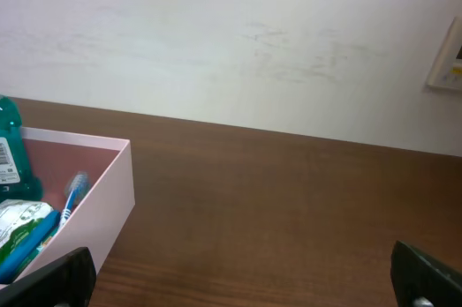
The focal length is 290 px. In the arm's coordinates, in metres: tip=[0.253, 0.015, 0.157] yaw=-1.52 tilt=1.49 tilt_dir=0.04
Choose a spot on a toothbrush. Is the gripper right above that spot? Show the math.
Toothbrush: at (78, 188)
Where the gripper would land: below the image
Offset right in the image ≈ -0.158 m
Offset up in the image ≈ 0.194 m
Image right, in the arm's axes = (cos(yaw), sin(yaw)) = (cos(-1.52), sin(-1.52)) = (0.051, -0.999)
Image up, in the arm's axes = (-sin(yaw), cos(yaw)) = (0.999, 0.051)
Move = offset right × image right + offset up × image up = -0.158 × (0.051, -0.999) + 0.194 × (0.999, 0.051) = (0.186, 0.168) m
New position = tip + move = (0.253, 0.015) + (0.186, 0.168) = (0.439, 0.183) m
Distance to move = √(0.186² + 0.168²) = 0.251 m
Lined up (within 0.02 m)? 0.251 ≥ 0.02, so no
